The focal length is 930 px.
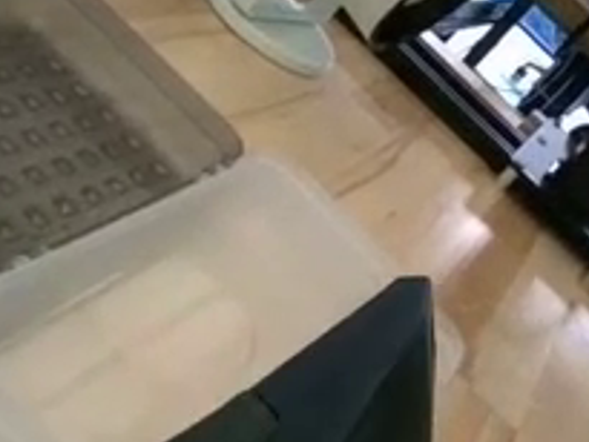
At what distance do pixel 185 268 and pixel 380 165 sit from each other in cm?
24.0

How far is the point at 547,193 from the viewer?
0.733m

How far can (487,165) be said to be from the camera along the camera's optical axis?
0.746 meters

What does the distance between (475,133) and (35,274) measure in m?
0.511

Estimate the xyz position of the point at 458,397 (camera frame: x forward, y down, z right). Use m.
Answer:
(0.469, 0.089, 0.083)

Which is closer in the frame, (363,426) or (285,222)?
(363,426)

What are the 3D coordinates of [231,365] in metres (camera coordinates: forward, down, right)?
(0.378, 0.056, -0.022)

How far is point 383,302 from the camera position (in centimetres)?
9.8

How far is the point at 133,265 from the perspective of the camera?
37.4 cm

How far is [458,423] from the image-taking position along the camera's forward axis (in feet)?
1.489

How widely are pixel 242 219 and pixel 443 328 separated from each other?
0.138 meters

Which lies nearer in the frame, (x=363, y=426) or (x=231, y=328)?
(x=363, y=426)

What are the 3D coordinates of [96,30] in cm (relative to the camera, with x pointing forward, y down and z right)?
(46.0, -9.0, -9.0)

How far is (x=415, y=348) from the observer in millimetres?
87

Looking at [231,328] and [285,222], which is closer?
[231,328]

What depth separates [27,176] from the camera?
0.384 meters

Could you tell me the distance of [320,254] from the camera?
0.442 metres

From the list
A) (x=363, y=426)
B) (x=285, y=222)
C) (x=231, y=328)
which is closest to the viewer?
(x=363, y=426)

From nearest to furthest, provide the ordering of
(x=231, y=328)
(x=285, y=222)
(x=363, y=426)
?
(x=363, y=426)
(x=231, y=328)
(x=285, y=222)

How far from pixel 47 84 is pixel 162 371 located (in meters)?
0.154

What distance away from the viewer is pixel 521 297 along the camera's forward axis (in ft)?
1.971

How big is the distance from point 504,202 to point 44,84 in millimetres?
387

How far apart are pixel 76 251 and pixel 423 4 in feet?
1.166
